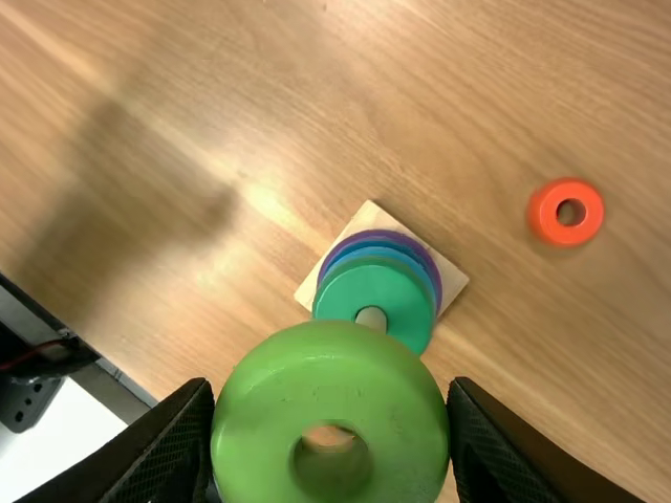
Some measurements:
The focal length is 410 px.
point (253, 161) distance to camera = 29 centimetres.
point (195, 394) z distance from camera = 8 centimetres.
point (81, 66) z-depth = 30 centimetres.
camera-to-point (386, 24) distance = 27 centimetres.
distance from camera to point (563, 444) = 28 centimetres.
